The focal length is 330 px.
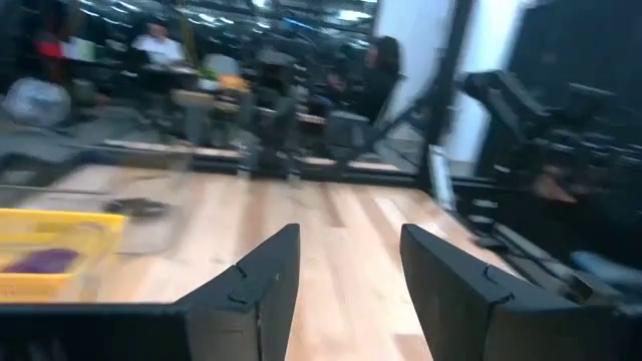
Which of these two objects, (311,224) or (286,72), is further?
(311,224)

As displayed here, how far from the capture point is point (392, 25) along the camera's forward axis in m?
3.696

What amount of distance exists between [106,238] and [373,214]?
1.396 ft

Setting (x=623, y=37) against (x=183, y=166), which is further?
(x=623, y=37)

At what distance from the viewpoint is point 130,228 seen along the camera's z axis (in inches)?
18.03

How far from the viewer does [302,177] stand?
741 mm

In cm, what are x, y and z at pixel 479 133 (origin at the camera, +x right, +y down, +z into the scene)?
(156.7, -49.4, 323.2)

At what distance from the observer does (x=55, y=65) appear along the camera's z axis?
3.448m

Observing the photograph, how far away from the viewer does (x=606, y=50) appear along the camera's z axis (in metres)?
1.847

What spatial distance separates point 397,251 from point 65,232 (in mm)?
428

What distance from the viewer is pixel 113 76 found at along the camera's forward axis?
3.634 meters

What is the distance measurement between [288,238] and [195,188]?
0.575 m

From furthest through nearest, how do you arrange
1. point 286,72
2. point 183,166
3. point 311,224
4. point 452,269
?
point 183,166 > point 311,224 > point 286,72 > point 452,269

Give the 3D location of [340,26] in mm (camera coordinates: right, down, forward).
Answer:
(202, -1836, 3788)

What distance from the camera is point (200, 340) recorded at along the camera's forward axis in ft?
0.124

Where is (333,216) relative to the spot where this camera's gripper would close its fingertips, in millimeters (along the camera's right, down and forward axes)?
(8, 39, 472)

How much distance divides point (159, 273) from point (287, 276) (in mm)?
354

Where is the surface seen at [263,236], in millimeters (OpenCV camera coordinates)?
(-90, 79, 486)

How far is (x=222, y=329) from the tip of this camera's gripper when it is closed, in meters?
0.070

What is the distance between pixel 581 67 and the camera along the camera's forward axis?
198.6 centimetres

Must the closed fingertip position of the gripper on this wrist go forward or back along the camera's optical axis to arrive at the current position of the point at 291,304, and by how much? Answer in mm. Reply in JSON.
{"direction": "back", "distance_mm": 20}

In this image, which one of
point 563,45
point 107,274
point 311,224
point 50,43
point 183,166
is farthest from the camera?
point 50,43

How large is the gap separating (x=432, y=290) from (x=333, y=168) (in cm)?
67.0

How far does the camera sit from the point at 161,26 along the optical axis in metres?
3.524

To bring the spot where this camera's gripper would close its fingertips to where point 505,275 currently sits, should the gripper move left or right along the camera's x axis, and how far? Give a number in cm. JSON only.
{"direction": "right", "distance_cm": 2.9}

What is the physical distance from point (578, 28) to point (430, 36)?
6.178ft

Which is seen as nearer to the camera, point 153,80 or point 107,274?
point 107,274
